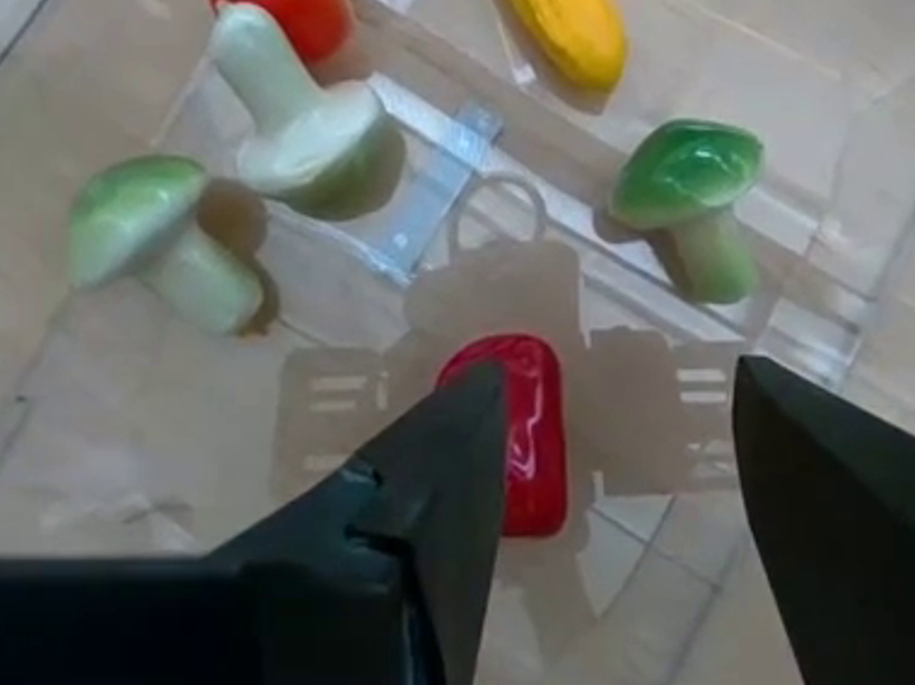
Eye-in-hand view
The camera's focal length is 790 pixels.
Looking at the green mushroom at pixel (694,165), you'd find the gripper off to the left in this shot.
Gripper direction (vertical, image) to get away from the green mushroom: down.
